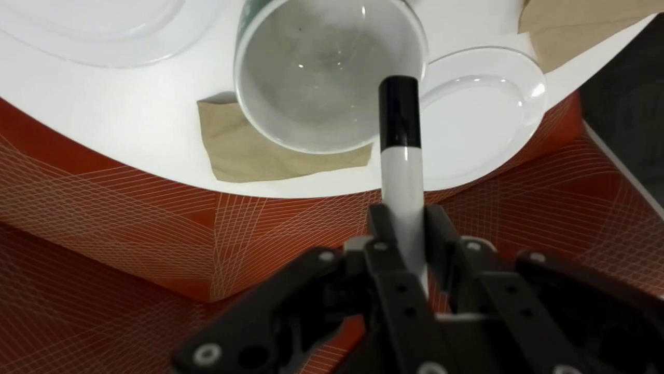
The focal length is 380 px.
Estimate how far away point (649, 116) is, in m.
1.075
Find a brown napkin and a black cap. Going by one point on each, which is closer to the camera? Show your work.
Brown napkin: pixel (568, 25), depth ≈ 33.1 cm
Black cap: pixel (397, 90), depth ≈ 17.3 cm
Comparison: 17.3 < 33.1
Answer: black cap
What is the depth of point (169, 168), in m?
0.388
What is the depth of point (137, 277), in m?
0.959
